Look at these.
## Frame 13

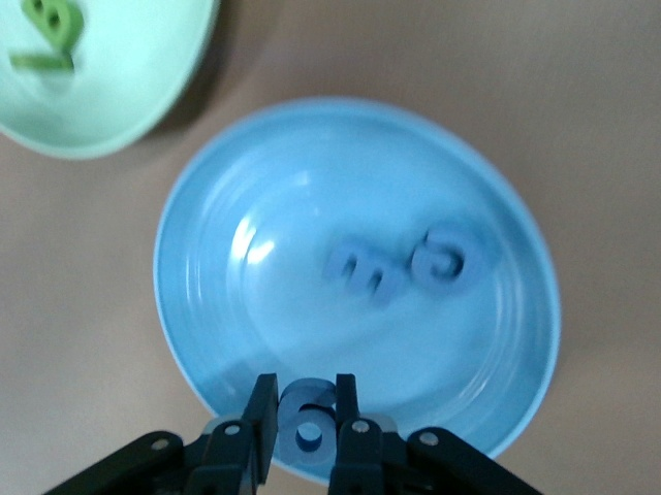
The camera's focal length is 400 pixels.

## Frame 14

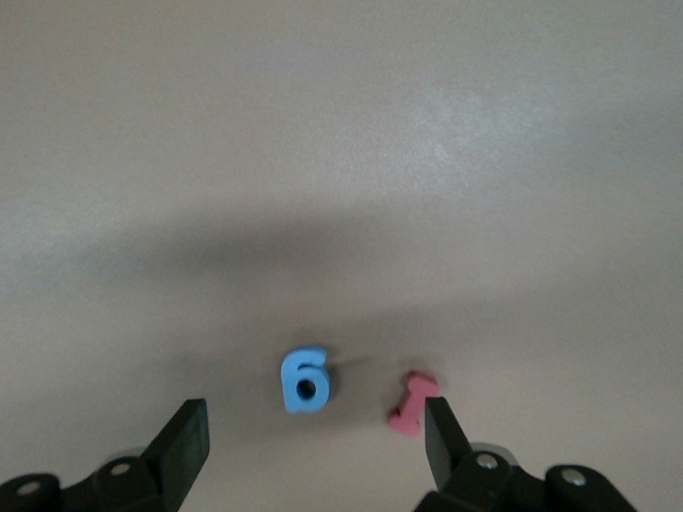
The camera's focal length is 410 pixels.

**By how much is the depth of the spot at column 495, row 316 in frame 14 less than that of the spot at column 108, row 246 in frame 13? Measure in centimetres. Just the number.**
5.2

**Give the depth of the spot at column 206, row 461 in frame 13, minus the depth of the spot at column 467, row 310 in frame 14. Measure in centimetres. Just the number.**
-11.4

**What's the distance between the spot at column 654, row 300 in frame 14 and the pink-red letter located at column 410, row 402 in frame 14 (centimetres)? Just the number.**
13.7

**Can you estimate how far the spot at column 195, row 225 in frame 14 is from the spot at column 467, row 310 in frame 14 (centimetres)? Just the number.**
14.6

